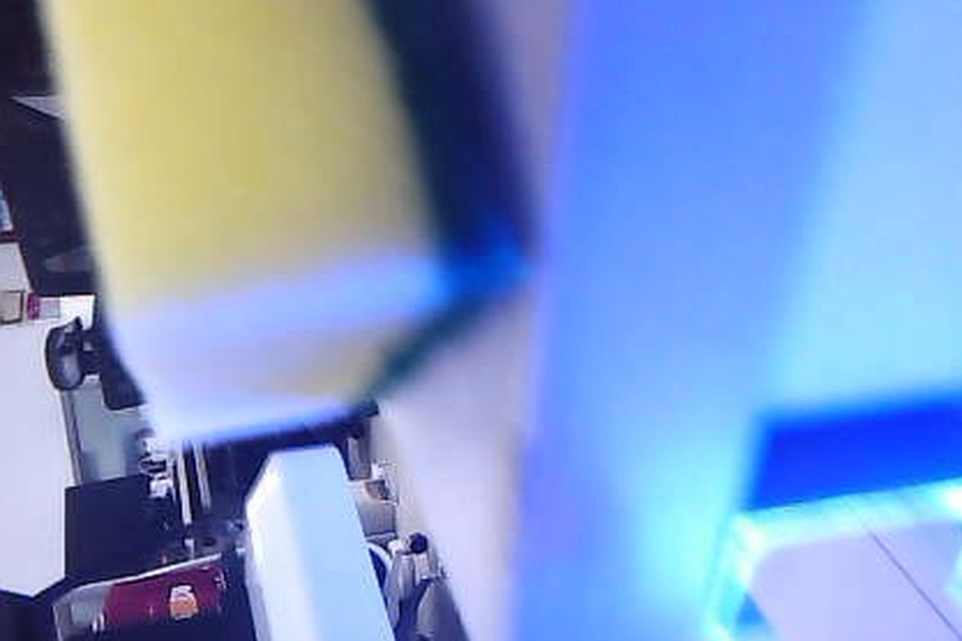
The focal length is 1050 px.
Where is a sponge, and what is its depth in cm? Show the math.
Location: (215, 79)
Endpoints: (64, 123), (478, 37)
Span in the image = √((478 − 64)² + (123 − 37)²) = 423 px
Real span ≈ 3.4 cm
Depth = focal length × real span / span in the image = 1050 × 3.4 / 423 = 8.4 cm
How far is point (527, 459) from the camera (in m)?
0.094
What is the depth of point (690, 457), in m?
0.101
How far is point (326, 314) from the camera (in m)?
0.084
